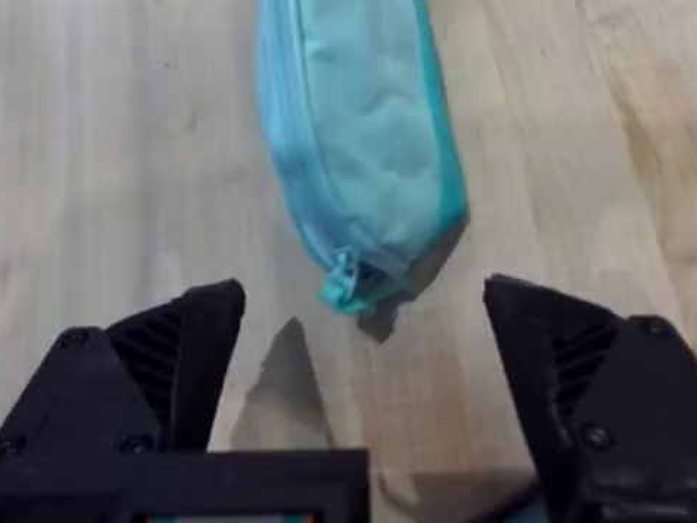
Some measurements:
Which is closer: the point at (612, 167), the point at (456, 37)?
the point at (612, 167)
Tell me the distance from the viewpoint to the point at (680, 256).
roughly 215 millimeters
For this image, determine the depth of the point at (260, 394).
roughly 252 millimeters
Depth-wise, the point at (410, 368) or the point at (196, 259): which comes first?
the point at (410, 368)
